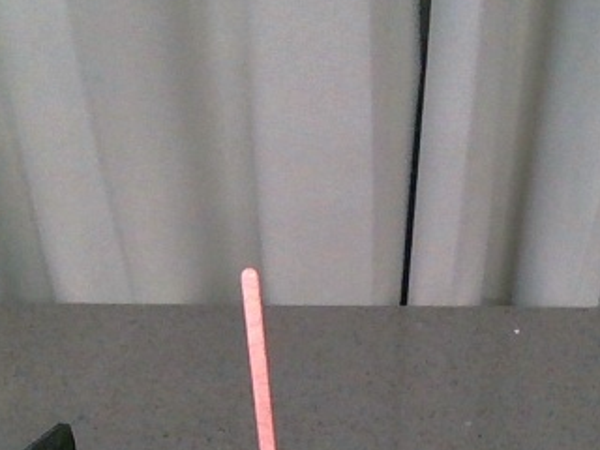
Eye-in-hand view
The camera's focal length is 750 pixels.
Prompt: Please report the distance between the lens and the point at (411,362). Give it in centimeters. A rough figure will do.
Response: 59 cm

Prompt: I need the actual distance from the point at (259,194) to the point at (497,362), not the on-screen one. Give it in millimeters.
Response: 238 mm

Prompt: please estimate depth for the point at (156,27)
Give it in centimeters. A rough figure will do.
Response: 58 cm

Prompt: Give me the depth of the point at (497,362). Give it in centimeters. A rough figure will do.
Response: 59 cm

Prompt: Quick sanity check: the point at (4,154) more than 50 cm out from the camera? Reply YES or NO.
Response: YES

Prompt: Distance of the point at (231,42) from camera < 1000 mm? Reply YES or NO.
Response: YES

